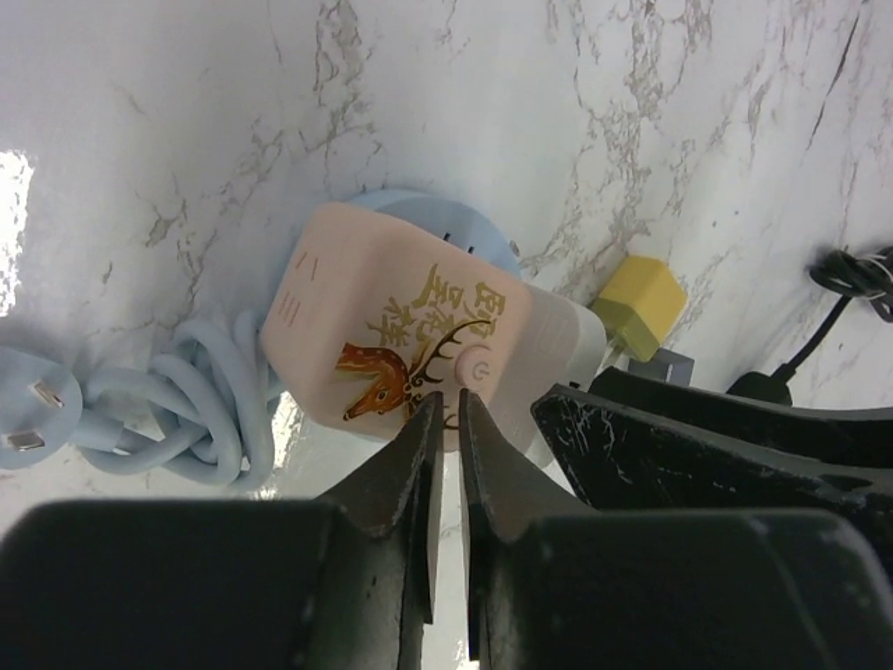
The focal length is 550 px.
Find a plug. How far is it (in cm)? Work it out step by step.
Location: (42, 401)
Opposite edges: (41, 358), (41, 459)
Apparent span = 459 - 358 = 101 px
Actual span ≈ 3.1 cm
Distance = focal length · actual span / apparent span = 550 · 3.1 / 101 = 16.9 cm
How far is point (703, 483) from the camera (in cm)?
14.0
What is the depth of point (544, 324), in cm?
17.2
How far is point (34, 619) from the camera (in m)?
0.03
